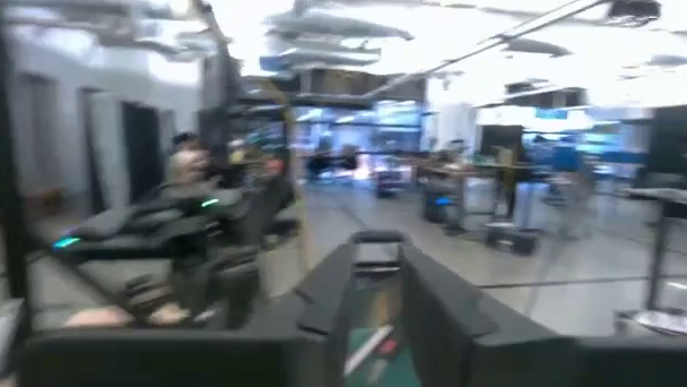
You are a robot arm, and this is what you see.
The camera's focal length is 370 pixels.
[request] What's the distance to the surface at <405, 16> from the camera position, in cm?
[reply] It's 446.1 centimeters away.
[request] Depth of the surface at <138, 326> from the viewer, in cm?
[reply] Depth: 72.7 centimeters.
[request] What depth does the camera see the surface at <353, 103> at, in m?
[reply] Somewhere near 5.518 meters.
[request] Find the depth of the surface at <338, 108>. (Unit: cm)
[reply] Close to 551.7 centimeters.
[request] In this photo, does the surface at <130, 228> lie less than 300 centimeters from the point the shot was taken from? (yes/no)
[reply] Yes.
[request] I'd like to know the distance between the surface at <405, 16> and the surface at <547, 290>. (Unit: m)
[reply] About 3.439 meters apart.
